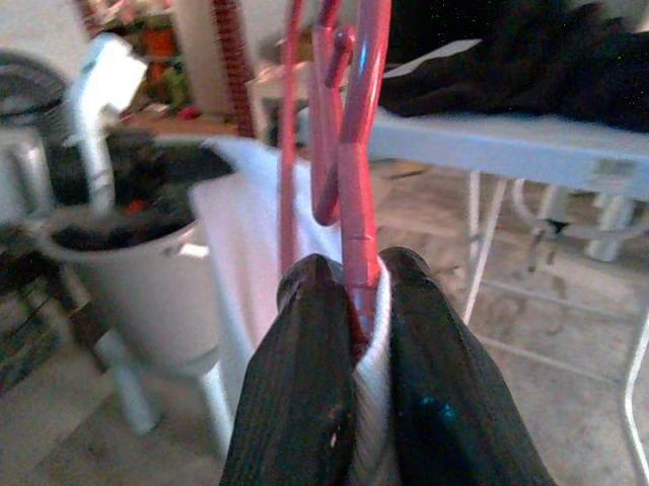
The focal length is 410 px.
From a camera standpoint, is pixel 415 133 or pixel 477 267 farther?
pixel 477 267

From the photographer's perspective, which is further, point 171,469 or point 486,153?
point 171,469

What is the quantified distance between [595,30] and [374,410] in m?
0.578

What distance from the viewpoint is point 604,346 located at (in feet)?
3.364

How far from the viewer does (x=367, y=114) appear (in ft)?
0.259

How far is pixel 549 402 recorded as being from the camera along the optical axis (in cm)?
92.8

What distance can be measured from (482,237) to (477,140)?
0.496 meters

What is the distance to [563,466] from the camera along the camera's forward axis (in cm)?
82.4

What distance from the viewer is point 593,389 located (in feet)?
3.086

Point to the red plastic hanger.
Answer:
[350,152]

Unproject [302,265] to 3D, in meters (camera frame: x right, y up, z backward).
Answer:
(-0.004, -0.006, -0.082)

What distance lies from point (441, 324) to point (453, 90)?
51.1cm

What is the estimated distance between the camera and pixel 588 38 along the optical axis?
0.469 meters

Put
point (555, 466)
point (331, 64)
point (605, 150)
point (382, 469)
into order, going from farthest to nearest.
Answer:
point (555, 466) → point (605, 150) → point (331, 64) → point (382, 469)

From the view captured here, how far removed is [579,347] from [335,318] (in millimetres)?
1193

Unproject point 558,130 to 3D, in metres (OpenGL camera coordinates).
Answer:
(0.267, 0.122, -0.462)

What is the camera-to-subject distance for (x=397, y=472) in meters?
0.061

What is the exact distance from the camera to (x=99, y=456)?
0.937 metres
